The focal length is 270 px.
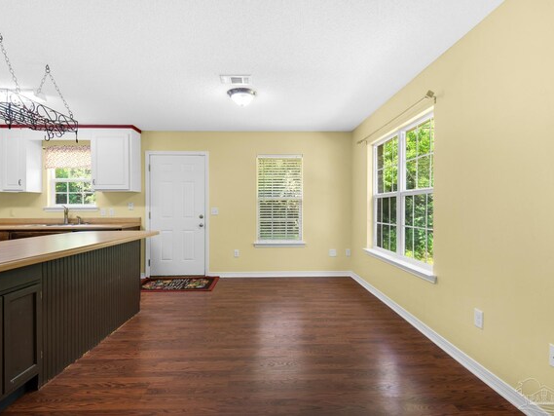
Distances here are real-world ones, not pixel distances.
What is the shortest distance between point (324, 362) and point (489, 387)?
103 centimetres

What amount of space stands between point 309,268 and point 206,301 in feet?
6.12

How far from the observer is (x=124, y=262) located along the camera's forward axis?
2.64 metres

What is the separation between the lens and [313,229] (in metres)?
4.61

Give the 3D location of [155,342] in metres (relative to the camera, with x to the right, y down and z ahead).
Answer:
(-1.05, 1.15, 2.32)

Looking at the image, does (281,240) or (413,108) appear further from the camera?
(281,240)

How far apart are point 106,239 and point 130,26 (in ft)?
5.44

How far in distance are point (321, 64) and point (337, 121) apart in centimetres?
169

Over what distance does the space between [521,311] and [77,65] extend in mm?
3778

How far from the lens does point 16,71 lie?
2.44 metres

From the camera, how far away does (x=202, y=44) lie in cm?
212

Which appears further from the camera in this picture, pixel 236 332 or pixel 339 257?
pixel 339 257

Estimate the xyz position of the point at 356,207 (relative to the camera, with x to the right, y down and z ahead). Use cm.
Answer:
(125, -1, 440)

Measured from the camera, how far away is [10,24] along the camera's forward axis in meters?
1.84

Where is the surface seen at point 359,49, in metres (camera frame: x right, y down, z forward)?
(0.66, -1.27, 2.23)

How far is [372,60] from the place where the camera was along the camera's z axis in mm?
2414

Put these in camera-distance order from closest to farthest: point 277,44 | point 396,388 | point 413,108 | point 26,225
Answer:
point 396,388
point 277,44
point 413,108
point 26,225

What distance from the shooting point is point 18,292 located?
1472mm

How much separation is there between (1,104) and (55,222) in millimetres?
3198

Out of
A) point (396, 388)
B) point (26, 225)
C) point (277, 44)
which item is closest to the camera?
point (396, 388)

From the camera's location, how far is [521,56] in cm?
164

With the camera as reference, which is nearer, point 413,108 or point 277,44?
point 277,44

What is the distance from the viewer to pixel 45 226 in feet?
12.3
